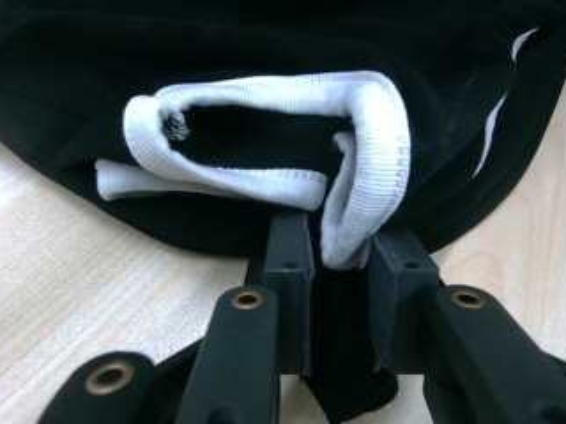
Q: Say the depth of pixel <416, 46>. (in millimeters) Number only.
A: 174
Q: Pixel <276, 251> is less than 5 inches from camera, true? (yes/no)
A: yes
